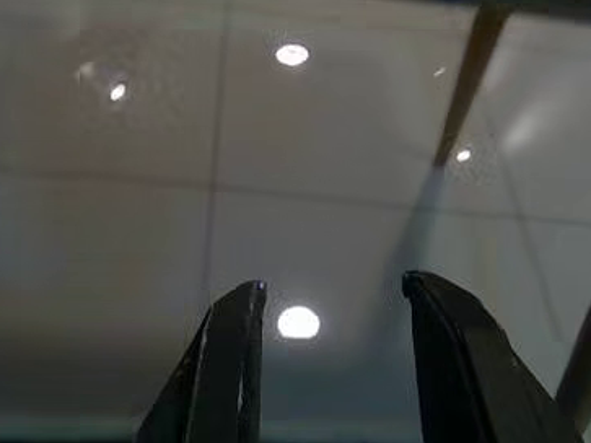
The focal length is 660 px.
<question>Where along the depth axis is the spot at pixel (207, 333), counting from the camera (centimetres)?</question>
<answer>9.0cm</answer>
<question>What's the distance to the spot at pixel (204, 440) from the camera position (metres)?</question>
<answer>0.071m</answer>
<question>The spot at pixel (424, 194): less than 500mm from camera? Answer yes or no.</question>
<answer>No</answer>
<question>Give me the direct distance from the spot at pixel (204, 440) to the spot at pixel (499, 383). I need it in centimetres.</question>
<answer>3.5cm</answer>
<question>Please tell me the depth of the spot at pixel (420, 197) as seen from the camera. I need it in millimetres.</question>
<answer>1173mm</answer>
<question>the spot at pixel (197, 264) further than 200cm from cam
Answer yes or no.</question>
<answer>No</answer>
